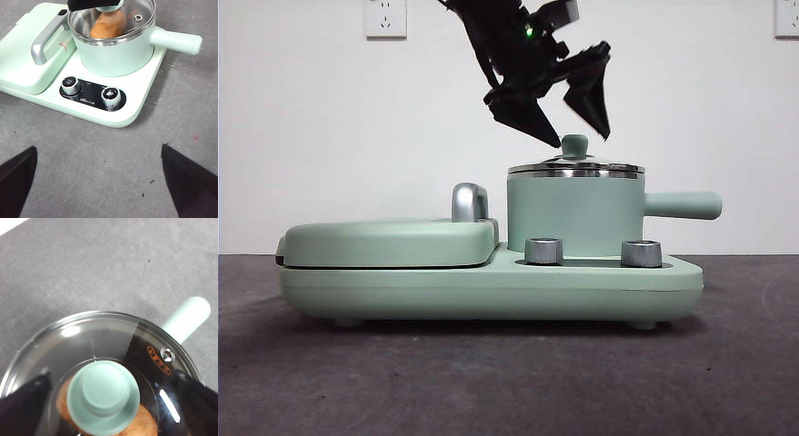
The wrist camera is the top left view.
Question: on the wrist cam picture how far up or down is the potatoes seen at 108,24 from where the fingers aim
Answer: 55 mm up

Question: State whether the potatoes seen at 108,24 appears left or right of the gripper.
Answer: right

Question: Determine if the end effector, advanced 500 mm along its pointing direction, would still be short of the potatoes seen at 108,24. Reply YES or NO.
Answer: NO

